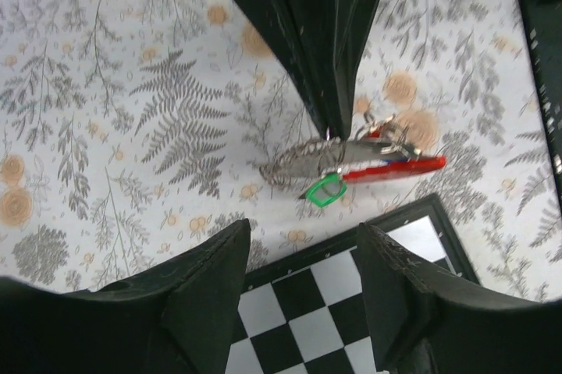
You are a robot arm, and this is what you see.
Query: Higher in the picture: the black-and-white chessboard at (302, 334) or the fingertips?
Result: The fingertips are higher in the picture.
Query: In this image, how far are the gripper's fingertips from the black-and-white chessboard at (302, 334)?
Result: I estimate 0.168 m.
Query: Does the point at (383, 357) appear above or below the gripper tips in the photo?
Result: In the photo, the point at (383, 357) is below the gripper tips.
